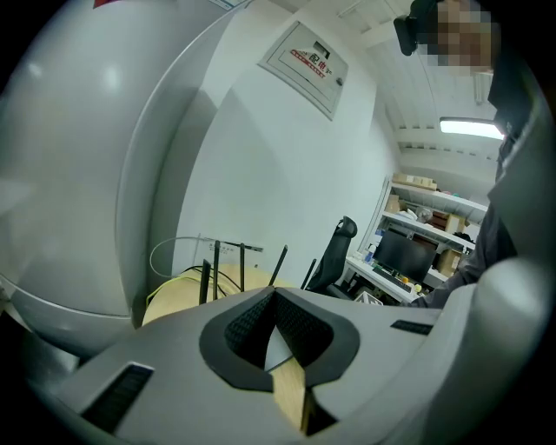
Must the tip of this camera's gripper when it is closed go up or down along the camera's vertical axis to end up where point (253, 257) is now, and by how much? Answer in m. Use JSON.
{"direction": "down", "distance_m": 0.125}

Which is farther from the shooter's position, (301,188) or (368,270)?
(368,270)

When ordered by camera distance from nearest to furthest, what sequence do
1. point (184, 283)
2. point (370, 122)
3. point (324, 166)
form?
point (184, 283)
point (324, 166)
point (370, 122)

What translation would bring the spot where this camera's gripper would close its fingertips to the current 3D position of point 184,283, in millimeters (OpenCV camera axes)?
(-297, 143, 226)

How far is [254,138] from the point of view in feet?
1.581

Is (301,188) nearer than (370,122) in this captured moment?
Yes

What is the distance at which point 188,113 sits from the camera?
46.2 cm

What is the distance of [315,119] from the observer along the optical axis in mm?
571

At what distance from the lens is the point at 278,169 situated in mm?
575

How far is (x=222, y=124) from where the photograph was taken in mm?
411

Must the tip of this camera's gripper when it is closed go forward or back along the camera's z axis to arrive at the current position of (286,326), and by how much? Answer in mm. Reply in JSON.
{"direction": "back", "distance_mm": 29}

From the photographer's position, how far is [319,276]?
1.008m

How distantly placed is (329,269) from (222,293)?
96.3cm

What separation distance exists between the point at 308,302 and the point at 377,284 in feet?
4.671

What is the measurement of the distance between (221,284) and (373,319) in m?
0.452

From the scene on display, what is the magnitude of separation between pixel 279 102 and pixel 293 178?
1.203 feet

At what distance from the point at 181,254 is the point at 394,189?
2460 millimetres

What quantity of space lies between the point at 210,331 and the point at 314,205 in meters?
0.750

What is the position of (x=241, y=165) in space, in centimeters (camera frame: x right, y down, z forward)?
(-14.6, -22.5, 49.6)

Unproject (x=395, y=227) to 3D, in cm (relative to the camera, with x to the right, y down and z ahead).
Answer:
(202.7, 10.6, 179.5)

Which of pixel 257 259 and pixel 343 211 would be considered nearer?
pixel 257 259

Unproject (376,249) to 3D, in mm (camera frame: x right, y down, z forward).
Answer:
(1208, 341, 1356)

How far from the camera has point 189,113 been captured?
46.4cm

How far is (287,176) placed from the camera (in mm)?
607

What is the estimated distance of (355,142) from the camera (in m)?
0.752

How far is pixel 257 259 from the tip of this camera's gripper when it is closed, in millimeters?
549

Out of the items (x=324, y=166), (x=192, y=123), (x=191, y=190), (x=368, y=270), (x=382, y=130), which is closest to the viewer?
(x=191, y=190)
